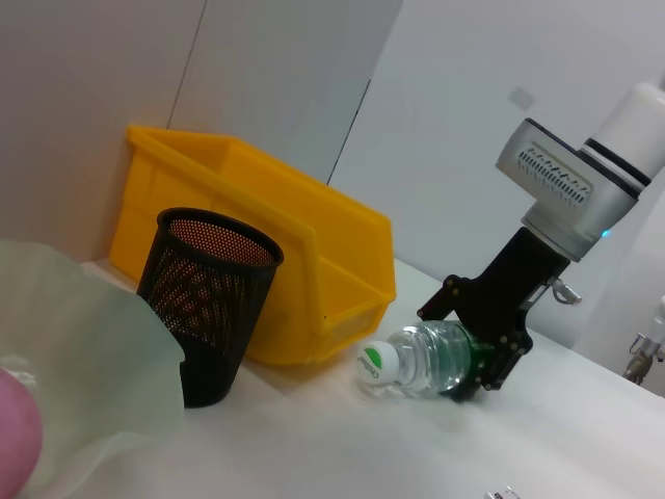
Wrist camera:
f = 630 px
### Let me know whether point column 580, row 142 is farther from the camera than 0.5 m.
yes

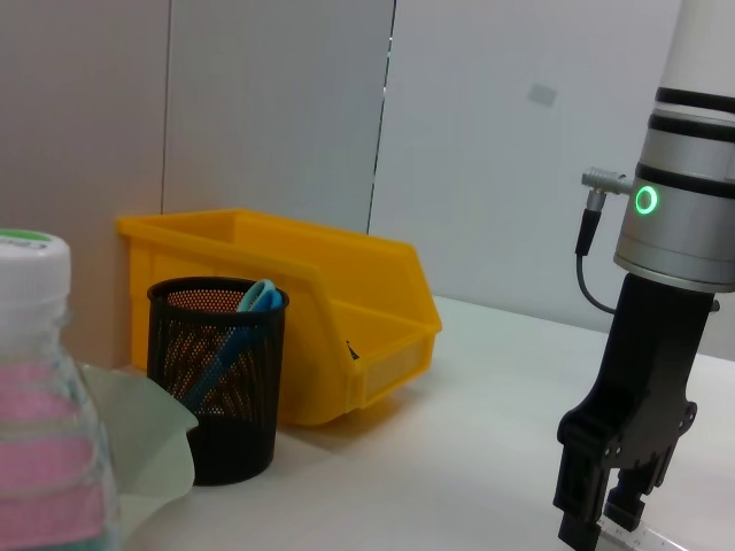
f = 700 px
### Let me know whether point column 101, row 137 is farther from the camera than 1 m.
no

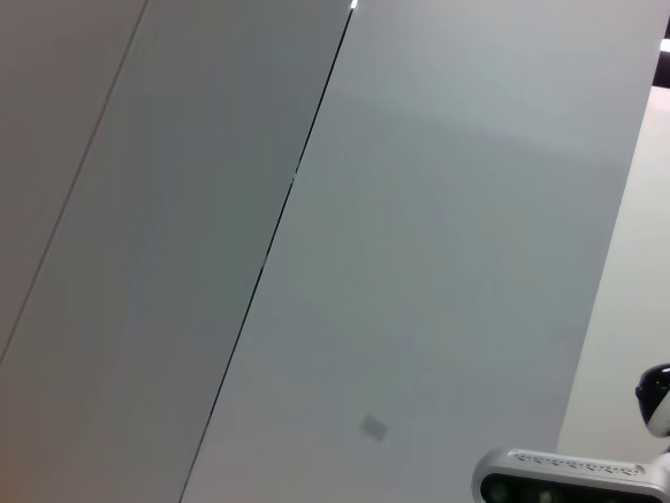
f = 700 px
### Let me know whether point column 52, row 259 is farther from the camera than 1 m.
no

